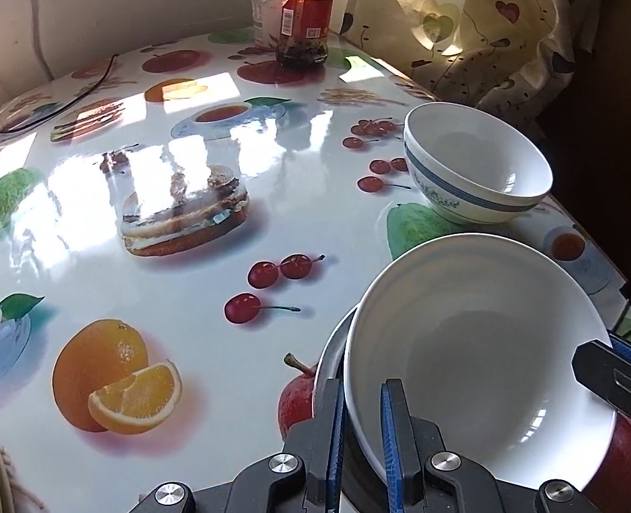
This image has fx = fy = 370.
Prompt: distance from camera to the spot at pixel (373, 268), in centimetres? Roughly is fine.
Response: Approx. 23cm.

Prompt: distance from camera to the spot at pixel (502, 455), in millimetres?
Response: Approx. 124mm.

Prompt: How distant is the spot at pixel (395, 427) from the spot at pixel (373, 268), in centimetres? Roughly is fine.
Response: Approx. 15cm.

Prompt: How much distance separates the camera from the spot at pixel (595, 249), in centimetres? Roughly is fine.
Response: Approx. 27cm.

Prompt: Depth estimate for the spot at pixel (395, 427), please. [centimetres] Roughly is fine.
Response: Approx. 9cm.

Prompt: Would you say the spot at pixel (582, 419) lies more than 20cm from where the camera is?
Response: No.

